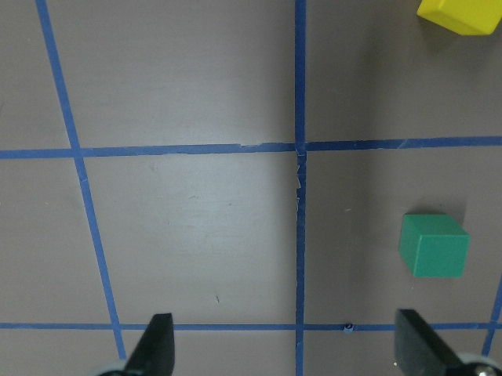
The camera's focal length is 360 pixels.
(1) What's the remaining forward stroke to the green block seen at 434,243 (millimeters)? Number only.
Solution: 198
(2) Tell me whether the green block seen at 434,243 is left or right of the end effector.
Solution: right
